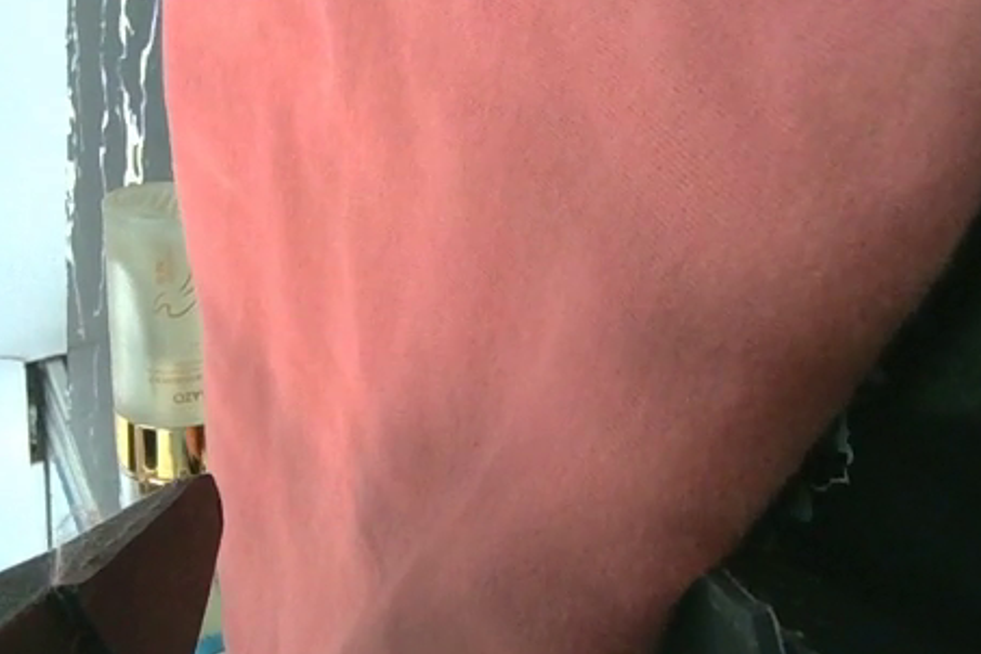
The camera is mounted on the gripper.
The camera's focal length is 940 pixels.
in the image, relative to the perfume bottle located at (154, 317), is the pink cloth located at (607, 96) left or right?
Right
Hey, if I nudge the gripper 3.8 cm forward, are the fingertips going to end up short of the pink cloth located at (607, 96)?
No
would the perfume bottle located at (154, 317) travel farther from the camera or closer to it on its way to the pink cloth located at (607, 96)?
Closer
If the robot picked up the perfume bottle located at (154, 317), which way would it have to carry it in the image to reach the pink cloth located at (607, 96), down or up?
Up
